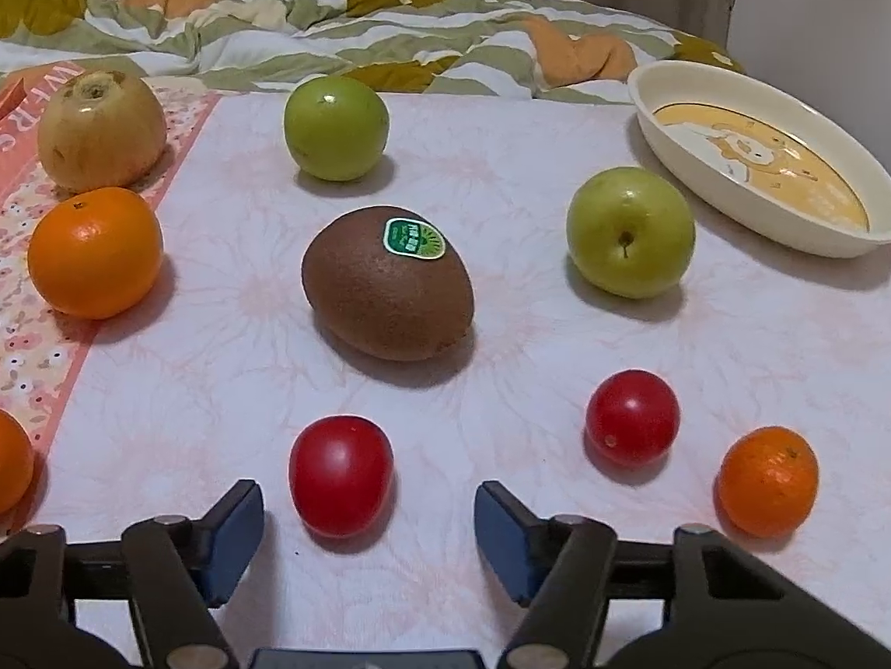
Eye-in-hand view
Query: If I crop a thin strip at a time from the left side, which of the red tomato at pixel <342, 476> or the yellowish pear stays in the picture longer?
Result: the red tomato
Query: If someone looked at this image through the back of the sheet, on which side of the kiwi would they see the yellowish pear, right or left?
Result: right
Query: Which direction, right or left, would you tug the cream oval dish at pixel <770, 231> to get it farther from the middle of the image?
Result: right
